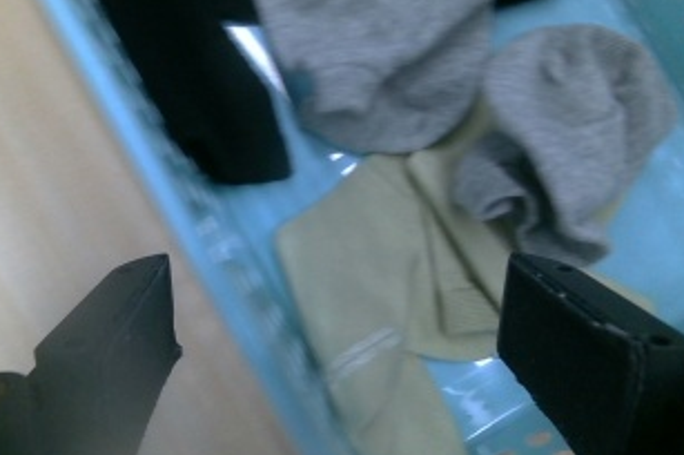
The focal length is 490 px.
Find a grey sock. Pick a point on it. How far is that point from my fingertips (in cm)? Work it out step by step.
Where the fingertips would meet: at (331, 282), depth ≈ 11.2 cm
Grey sock: at (573, 90), depth ≈ 16.9 cm
Ahead = object depth - fingertip depth = 16.9 - 11.2 = 5.7 cm
Right of the fingertips ≈ 9.0 cm
Down from the fingertips ≈ -6.4 cm
Total distance = √(ahead² + right² + down²) = √(5.7² + 9.0² + (-6.4)²) = 12.4 cm
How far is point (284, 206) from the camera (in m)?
0.20
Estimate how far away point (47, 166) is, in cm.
20.5
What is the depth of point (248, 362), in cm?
20.2
